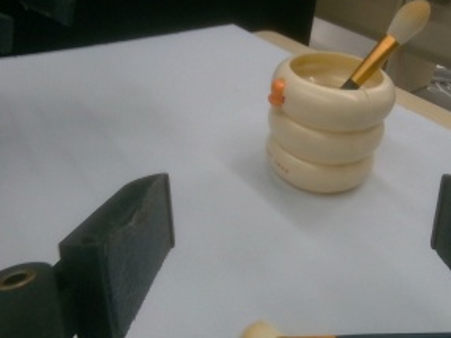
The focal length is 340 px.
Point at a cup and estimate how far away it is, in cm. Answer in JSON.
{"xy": [325, 117], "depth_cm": 25.8}
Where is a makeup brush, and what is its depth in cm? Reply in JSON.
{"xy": [412, 18], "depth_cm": 27.2}
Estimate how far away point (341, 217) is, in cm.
29.3
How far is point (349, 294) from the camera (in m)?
0.235
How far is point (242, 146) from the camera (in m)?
0.362
